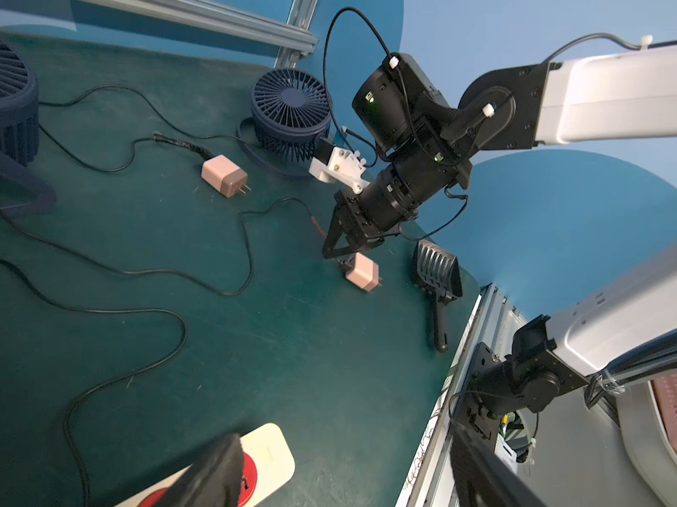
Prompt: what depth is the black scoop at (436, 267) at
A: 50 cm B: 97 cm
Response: A: 50 cm

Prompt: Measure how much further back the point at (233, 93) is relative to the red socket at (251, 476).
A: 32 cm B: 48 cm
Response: A: 32 cm

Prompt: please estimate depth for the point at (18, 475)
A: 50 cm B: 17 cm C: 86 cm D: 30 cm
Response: B: 17 cm

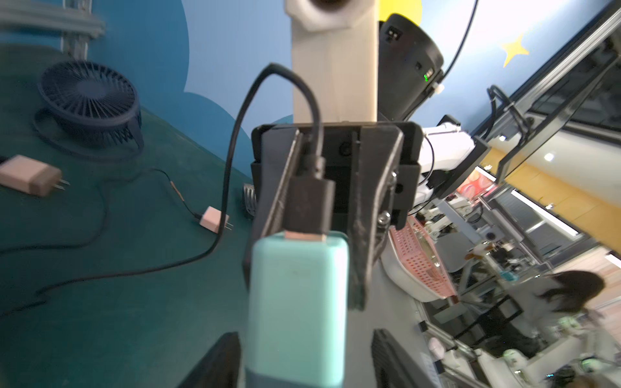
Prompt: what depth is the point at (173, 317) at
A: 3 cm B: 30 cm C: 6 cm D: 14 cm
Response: B: 30 cm

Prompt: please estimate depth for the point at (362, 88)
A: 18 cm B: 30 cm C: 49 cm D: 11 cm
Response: D: 11 cm

